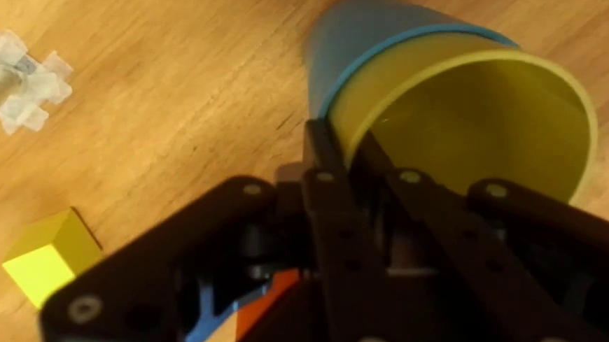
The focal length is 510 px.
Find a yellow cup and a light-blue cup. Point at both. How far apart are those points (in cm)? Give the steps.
Yellow cup: pixel (474, 110), depth ≈ 20.2 cm
Light-blue cup: pixel (368, 21), depth ≈ 18.5 cm
Difference across the image ≈ 5.6 cm
Depth difference = 20.2 − 18.5 = 1.7 cm
Distance = √(difference across the image² + depth difference²) = √(5.6² + 1.7²) = 5.9 cm
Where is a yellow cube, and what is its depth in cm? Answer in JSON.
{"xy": [54, 252], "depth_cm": 24.9}
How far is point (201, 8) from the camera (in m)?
0.235
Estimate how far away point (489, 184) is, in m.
0.124
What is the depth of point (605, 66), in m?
0.263
